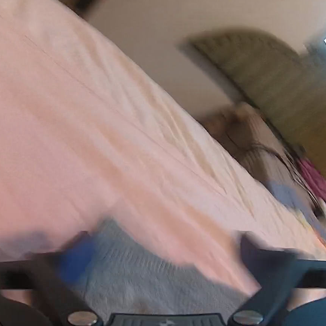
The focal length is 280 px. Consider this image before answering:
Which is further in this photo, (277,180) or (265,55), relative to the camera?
(265,55)

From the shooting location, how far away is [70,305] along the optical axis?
66 millimetres

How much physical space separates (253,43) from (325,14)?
1.324 ft

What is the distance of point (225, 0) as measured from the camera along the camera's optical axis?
102.0 cm

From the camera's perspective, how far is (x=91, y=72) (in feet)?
0.975

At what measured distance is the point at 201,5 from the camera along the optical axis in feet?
3.407

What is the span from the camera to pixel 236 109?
1245mm

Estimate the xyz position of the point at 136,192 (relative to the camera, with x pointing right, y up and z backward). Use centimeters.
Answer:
(-2.2, -2.4, -23.3)

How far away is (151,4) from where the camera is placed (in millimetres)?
1046

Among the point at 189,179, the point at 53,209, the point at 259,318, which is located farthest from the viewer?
the point at 189,179

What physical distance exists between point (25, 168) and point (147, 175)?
12.1 cm

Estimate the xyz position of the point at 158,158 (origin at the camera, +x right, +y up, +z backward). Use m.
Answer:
(-0.004, 0.004, -0.294)

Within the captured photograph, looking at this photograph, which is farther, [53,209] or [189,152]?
[189,152]

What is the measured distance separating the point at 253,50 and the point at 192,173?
100.1cm

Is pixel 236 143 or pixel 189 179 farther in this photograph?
pixel 236 143

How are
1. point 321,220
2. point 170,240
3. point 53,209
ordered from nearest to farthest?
point 53,209 < point 170,240 < point 321,220

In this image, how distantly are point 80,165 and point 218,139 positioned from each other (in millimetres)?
1028

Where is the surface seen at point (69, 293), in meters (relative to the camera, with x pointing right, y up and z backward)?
(-0.027, -0.037, -0.071)

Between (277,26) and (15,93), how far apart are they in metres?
1.208

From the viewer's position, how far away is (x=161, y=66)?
1214 millimetres

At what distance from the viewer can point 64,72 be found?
0.838 feet

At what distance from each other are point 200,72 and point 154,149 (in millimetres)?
1018

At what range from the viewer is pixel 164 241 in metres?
0.218
